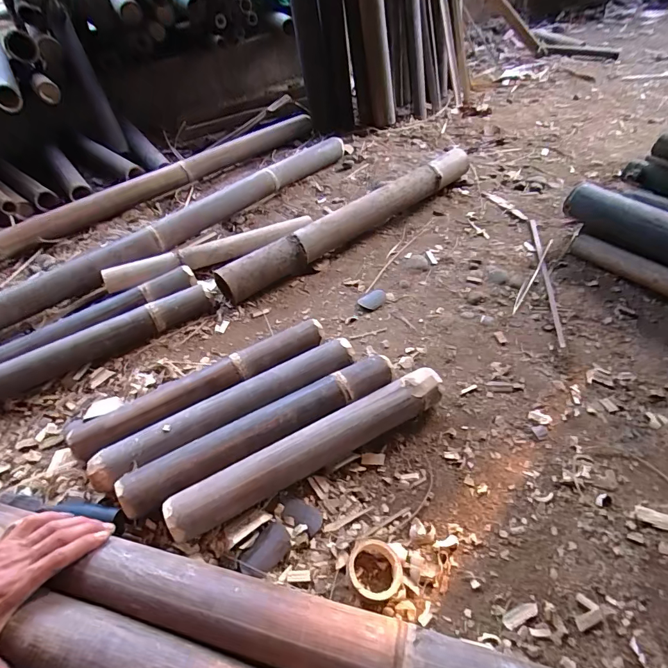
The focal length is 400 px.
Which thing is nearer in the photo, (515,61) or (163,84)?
(163,84)

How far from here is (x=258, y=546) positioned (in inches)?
18.57

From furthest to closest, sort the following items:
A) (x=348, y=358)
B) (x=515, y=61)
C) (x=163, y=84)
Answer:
(x=515, y=61), (x=163, y=84), (x=348, y=358)

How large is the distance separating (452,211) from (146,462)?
0.863 m

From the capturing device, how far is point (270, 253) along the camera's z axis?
82.3 centimetres

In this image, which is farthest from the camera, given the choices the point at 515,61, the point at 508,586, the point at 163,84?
the point at 515,61

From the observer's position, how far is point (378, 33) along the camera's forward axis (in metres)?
1.180

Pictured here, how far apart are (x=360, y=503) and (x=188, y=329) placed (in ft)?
1.518

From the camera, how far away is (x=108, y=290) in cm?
82.2

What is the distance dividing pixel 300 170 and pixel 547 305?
79.1 cm

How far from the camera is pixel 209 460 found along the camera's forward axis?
0.509 meters

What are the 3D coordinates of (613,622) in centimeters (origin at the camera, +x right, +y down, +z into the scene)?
(28.9, 29.9, 41.8)

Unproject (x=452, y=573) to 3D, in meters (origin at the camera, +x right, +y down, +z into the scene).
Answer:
(0.134, 0.272, 0.458)

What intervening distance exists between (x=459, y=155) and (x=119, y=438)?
1.023m

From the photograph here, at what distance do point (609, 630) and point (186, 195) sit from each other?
1.269 meters

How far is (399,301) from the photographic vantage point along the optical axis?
0.773m

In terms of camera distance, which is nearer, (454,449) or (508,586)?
(508,586)

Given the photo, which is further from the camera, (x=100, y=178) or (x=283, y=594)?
(x=100, y=178)

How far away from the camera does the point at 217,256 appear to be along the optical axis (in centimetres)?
87.3

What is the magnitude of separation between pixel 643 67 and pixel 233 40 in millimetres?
1808

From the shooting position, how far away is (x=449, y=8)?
4.017ft

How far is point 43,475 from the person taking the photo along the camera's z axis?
57.2 cm

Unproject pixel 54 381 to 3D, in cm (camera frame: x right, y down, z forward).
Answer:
(-48.6, 8.3, 70.3)
